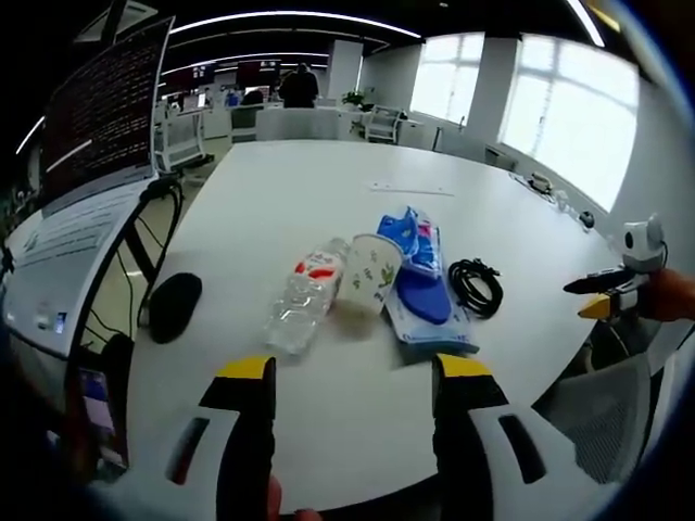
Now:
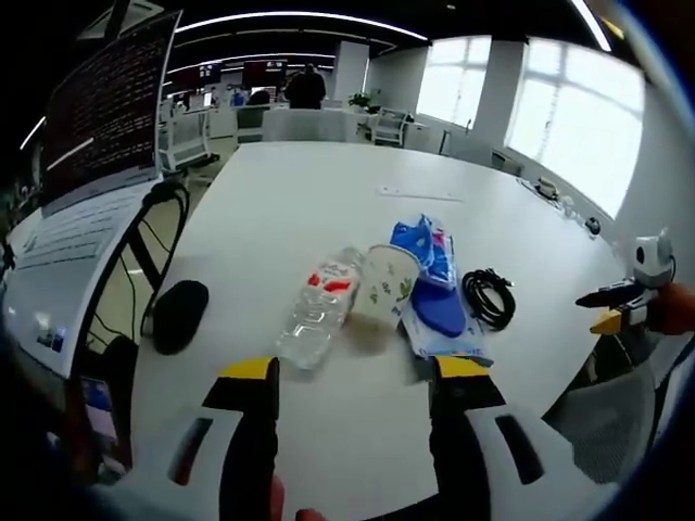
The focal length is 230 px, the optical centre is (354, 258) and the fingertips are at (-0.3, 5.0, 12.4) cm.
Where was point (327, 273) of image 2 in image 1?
[312, 261]
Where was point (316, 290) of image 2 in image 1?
[302, 277]
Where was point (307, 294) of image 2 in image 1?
[294, 281]
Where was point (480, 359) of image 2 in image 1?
[466, 346]
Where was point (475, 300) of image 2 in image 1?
[461, 288]
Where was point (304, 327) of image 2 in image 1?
[290, 311]
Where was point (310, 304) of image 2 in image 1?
[296, 291]
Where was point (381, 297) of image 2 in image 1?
[363, 283]
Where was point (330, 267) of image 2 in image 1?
[316, 256]
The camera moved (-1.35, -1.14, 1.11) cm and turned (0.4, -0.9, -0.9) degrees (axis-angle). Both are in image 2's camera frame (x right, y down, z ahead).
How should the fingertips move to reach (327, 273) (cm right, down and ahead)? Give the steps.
In image 1: (312, 261)
Lens distortion: small
Corrected for the turn = (312, 261) rotated by (-0.4, 0.9, 0.9) degrees = (316, 262)
Disparity in x = 316 - 327 = -11 px
Pixels from centre = 316 - 354 = -38 px
Depth = (focal length · move right - pixels from centre · move ahead) / disparity = (230 · (-1.35) - (-38) · 1.11) / (-11) = (-310.5 - (-42.18)) / (-11) = -268.32 / (-11) = 24.4 cm
Right of the camera = (x - centre x) · depth / focal length = (327 - 354) · 24.4 / 230 = -2.9 cm
Down from the camera = (y - centre y) · depth / focal length = (273 - 258) · 24.4 / 230 = 1.6 cm
Offset = (right, down, depth) - fingertips = (-2.9, 1.6, 24.4) - (-0.3, 5.0, 12.4) = (-2.6, -3.4, 12.0) cm
Between the fingers? no
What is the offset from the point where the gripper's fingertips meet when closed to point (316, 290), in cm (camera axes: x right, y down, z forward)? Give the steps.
In image 1: (302, 277)
Lens distortion: small
Corrected for the turn = (302, 277) rotated by (-0.4, 0.9, 0.9) degrees = (305, 278)
Disparity in y = 278 - 290 = -12 px
Pixels from centre = 278 - 258 = 20 px
Depth = (focal length · move down - pixels from centre · move ahead) / disparity = (230 · (-1.14) - 20 · 1.11) / (-12) = (-262.2 - 22.2) / (-12) = -284.4 / (-12) = 23.7 cm
Right of the camera = (x - centre x) · depth / focal length = (316 - 354) · 23.7 / 230 = -3.9 cm
Down from the camera = (y - centre y) · depth / focal length = (290 - 258) · 23.7 / 230 = 3.3 cm
Offset = (right, down, depth) - fingertips = (-3.9, 3.3, 23.7) - (-0.3, 5.0, 12.4) = (-3.6, -1.7, 11.3) cm
Between the fingers? no
